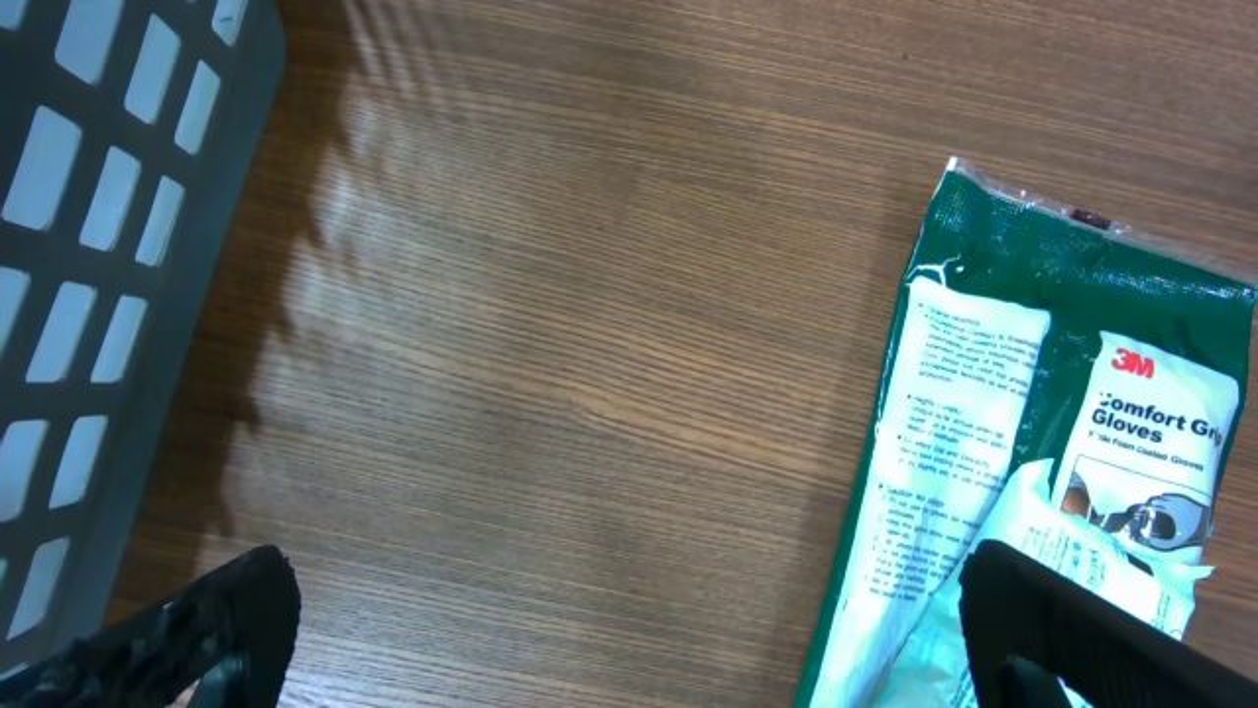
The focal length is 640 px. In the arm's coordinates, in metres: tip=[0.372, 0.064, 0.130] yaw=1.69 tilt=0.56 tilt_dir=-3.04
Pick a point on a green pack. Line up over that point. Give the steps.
Green pack: at (1068, 360)
Going straight down, the gripper lands at: (615, 487)
Offset right in the picture ≈ 0.163 m
Offset up in the picture ≈ 0.048 m
Picture right, in the arm's axes = (cos(yaw), sin(yaw)) = (cos(1.69), sin(1.69)) = (-0.119, 0.993)
Picture up, in the arm's axes = (-sin(yaw), cos(yaw)) = (-0.993, -0.119)
Move = offset right × picture right + offset up × picture up = 0.163 × (-0.119, 0.993) + 0.048 × (-0.993, -0.119) = (-0.067, 0.156) m
Target = tip + move = (0.372, 0.064) + (-0.067, 0.156) = (0.305, 0.220) m
Length of the move = √((-0.067)² + 0.156²) = 0.170 m
Lined up before the move (within 0.02 m)? 0.170 ≥ 0.02, so no
